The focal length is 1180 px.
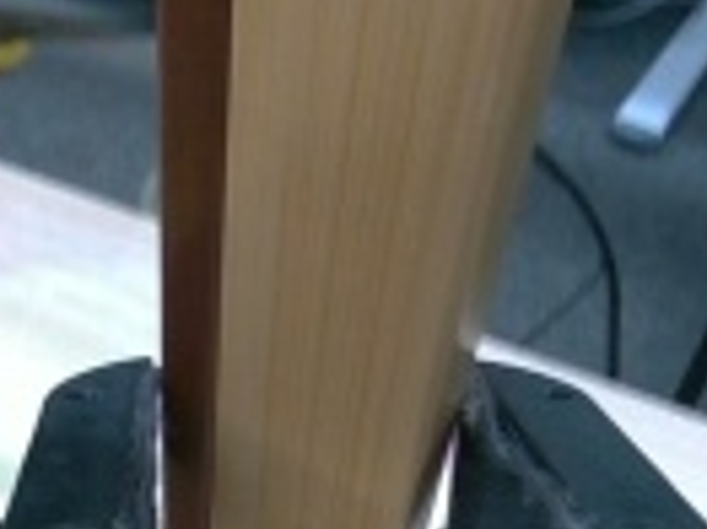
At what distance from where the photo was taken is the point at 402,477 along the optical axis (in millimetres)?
89

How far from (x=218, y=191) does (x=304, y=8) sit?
0.050 feet

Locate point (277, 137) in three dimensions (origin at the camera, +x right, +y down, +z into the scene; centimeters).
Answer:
(-0.5, -0.7, 7.1)

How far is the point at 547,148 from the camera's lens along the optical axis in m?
1.675

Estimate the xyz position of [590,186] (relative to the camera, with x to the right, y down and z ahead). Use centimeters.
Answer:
(30.6, -9.9, 162.1)

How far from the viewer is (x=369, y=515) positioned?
0.303ft

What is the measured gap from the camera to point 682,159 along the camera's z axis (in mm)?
1696

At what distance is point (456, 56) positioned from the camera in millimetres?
66

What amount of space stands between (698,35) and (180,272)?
74.63 inches

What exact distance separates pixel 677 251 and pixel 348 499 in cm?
149.8

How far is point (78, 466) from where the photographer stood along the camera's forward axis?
0.248 feet

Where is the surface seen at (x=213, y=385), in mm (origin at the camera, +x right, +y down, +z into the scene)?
(-11, 9, 87)

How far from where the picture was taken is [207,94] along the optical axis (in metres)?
0.071

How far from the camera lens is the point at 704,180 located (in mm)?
1657

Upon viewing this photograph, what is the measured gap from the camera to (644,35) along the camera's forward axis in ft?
6.366
